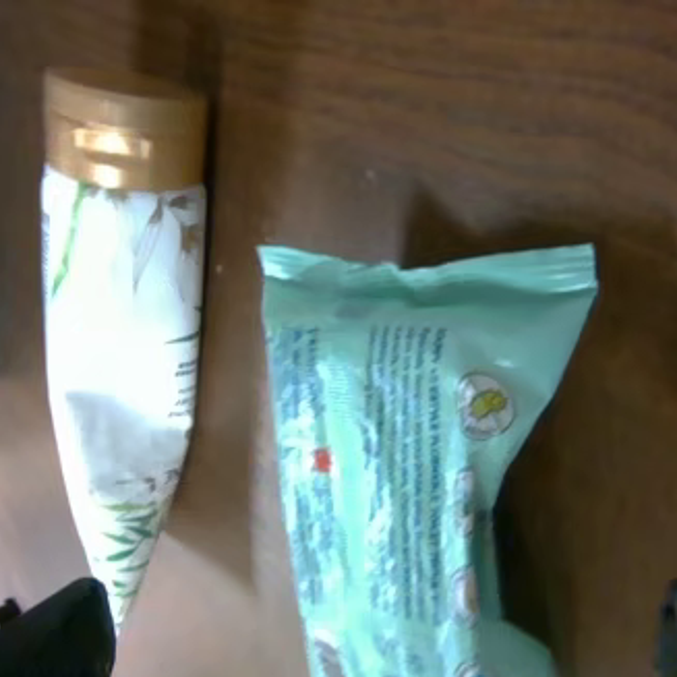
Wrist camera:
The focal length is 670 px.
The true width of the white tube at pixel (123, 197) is 2.0 in.
